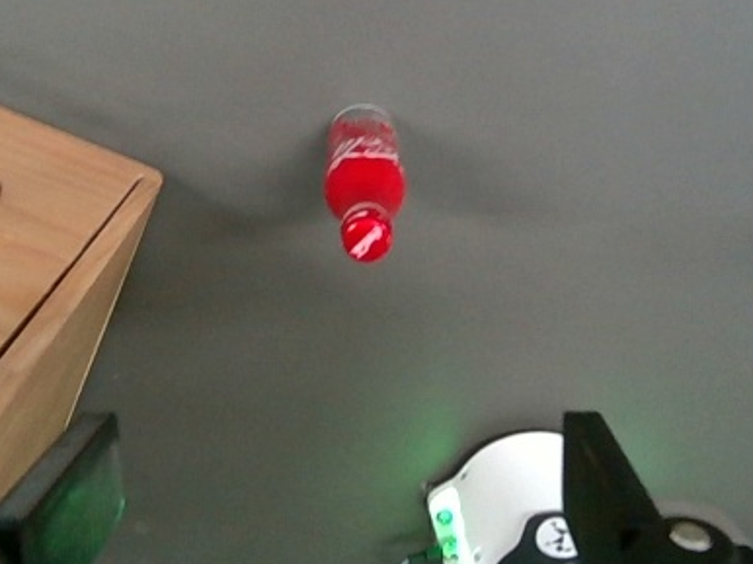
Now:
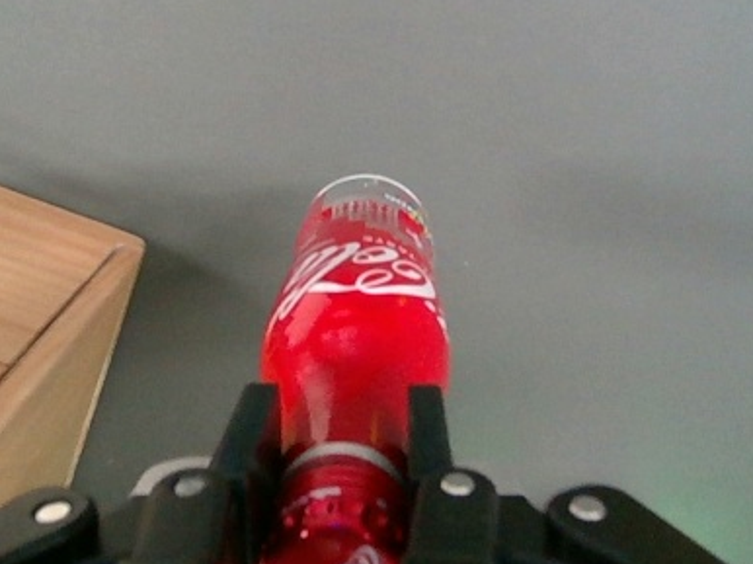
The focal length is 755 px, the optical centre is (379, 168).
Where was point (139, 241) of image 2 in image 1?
[157, 173]
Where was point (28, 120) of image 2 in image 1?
[62, 59]
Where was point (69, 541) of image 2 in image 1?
on the gripper
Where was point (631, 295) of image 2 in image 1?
[583, 236]
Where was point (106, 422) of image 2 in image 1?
[114, 340]
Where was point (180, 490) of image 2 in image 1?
on the gripper
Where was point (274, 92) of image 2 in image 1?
[287, 45]
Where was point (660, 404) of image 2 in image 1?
[603, 333]
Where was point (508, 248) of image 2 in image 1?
[482, 191]
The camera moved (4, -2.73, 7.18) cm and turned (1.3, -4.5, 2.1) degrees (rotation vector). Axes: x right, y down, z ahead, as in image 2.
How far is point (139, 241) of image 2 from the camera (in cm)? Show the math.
In image 1: (157, 173)
Lens distortion: small
Corrected for the turn = (157, 173) rotated by (-1.3, 4.5, -2.1) degrees = (221, 197)
Disparity in x = 221 - 139 = 82 px
Pixels from centre = 221 - 379 = -158 px
Depth = (focal length × move right - pixels from centre × move ahead) / disparity = (755 × 4 - (-158) × 7.18) / 82 = (3020 - (-1134.44)) / 82 = 4154.44 / 82 = 50.7 cm
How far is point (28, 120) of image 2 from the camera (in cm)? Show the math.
In image 1: (62, 59)
Lens distortion: small
Corrected for the turn = (62, 59) rotated by (-1.3, 4.5, -2.1) degrees = (127, 90)
Disparity in x = 127 - 28 = 99 px
Pixels from centre = 127 - 379 = -252 px
Depth = (focal length × move right - pixels from centre × move ahead) / disparity = (755 × 4 - (-252) × 7.18) / 99 = (3020 - (-1809.36)) / 99 = 4829.36 / 99 = 48.8 cm
